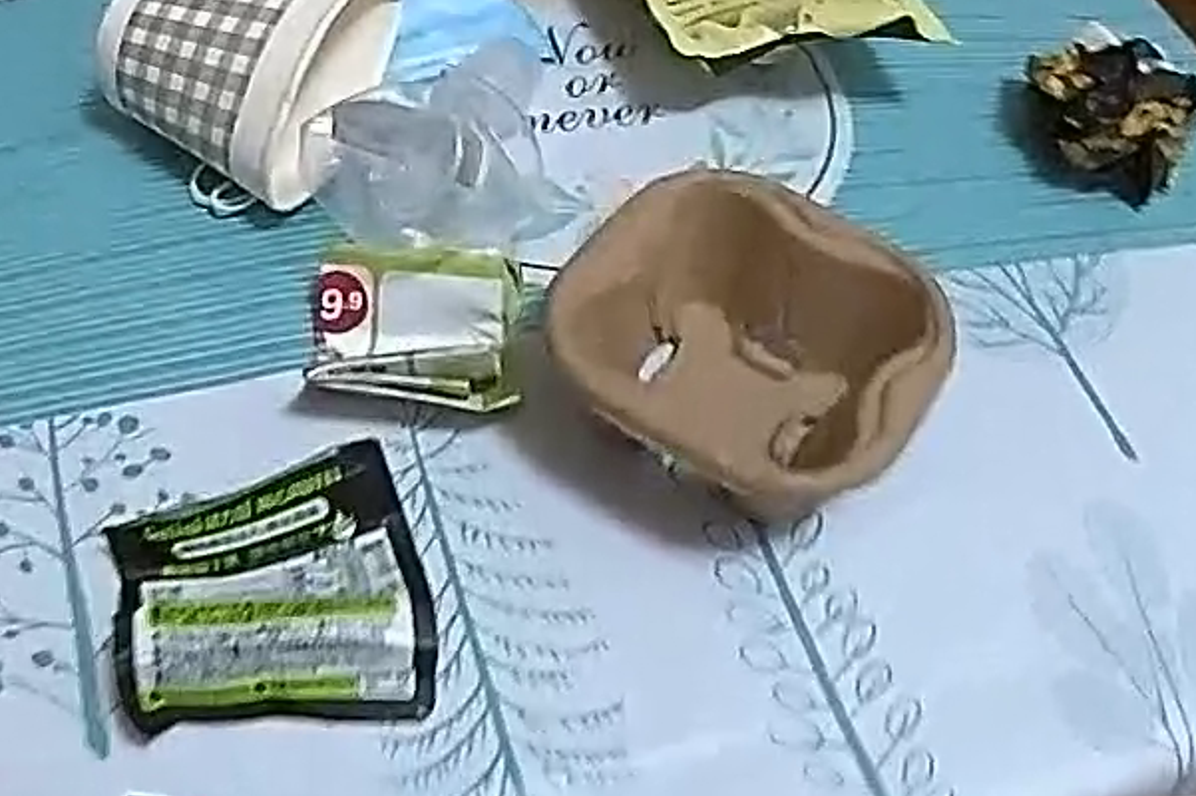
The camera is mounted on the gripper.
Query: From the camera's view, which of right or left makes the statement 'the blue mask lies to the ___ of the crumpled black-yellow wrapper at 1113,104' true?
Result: Left
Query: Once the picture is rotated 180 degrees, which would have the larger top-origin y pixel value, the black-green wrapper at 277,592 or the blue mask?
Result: The blue mask
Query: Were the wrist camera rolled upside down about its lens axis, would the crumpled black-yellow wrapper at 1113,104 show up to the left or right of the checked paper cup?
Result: Left
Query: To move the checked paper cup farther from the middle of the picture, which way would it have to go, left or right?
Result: Left
